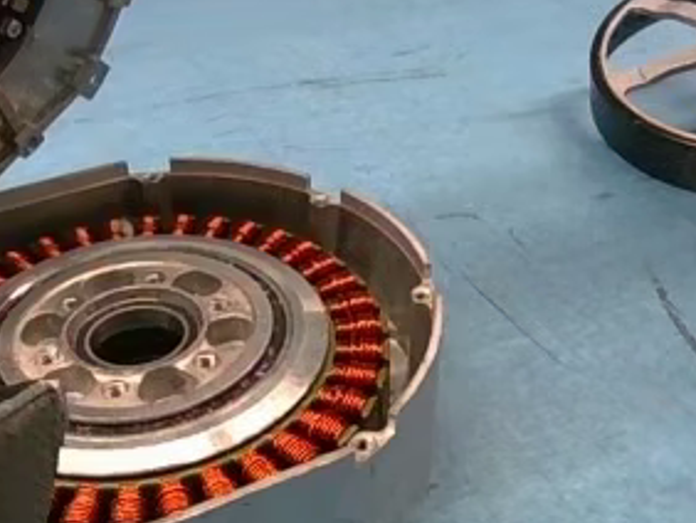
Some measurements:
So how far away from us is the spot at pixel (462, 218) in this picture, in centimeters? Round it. 25 cm
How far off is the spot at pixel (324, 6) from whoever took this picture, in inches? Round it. 15 in
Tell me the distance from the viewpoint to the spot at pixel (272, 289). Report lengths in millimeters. 172 mm
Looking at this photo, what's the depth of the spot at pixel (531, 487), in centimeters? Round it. 17 cm
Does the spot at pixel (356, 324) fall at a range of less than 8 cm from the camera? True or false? false
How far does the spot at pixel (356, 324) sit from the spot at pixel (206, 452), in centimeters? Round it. 4 cm
